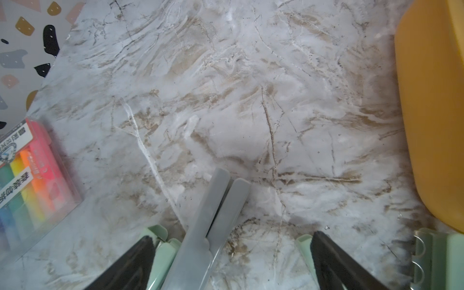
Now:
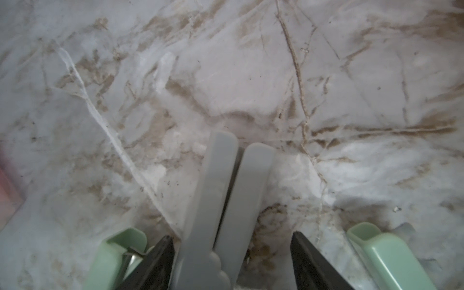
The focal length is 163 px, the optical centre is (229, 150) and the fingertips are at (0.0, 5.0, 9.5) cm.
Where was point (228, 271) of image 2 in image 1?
[213, 250]
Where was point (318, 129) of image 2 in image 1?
[282, 172]
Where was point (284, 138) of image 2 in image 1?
[261, 175]
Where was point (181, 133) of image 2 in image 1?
[197, 166]
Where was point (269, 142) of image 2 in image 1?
[251, 177]
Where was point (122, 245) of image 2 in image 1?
[154, 233]
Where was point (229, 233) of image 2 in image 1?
[217, 228]
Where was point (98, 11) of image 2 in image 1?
[154, 85]
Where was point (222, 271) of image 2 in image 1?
[209, 251]
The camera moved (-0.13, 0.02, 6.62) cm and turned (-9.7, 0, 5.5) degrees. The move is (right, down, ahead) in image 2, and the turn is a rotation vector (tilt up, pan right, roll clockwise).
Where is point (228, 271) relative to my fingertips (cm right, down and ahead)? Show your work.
Same point in image 1: (213, 250)
Lens distortion: small
Without the rotation = (213, 250) rotated by (9.7, 0, -5.5) degrees = (222, 216)
Disparity in y = 216 − 271 = -55 px
Pixels from centre = 216 − 150 = 66 px
Depth = (focal length × move down − pixels from centre × move ahead) / disparity = (163 × 0.02 − 66 × 6.62) / (-55) = (3.26 − 436.92) / (-55) = -433.66 / (-55) = 7.9 cm
Right of the camera ≈ 0.0 cm
Down from the camera ≈ 5.4 cm
Offset = (right, down, depth) − fingertips = (0.0, 5.4, 7.9) − (0.0, 5.0, 9.5) = (0.0, 0.4, -1.6) cm
If I closed now, would that point be between the fingertips? yes
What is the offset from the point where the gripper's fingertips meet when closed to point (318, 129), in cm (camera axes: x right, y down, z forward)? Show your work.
Same point in image 1: (282, 172)
Lens distortion: small
Without the rotation = (282, 172) rotated by (9.7, 0, -5.5) degrees = (282, 139)
Disparity in x = 282 − 318 = -36 px
Pixels from centre = 282 − 229 = 53 px
Depth = (focal length × move right − pixels from centre × move ahead) / disparity = (163 × (-0.13) − 53 × 6.62) / (-36) = (-21.19 − 350.86) / (-36) = -372.05 / (-36) = 10.3 cm
Right of the camera = (x − centre x) × depth / focal length = (318 − 229) × 10.3 / 163 = 5.6 cm
Down from the camera = (y − centre y) × depth / focal length = (129 − 150) × 10.3 / 163 = -1.3 cm
Offset = (right, down, depth) − fingertips = (5.6, -1.3, 10.3) − (0.0, 5.0, 9.5) = (5.6, -6.3, 0.8) cm
If I closed now, would that point be between the fingertips? no
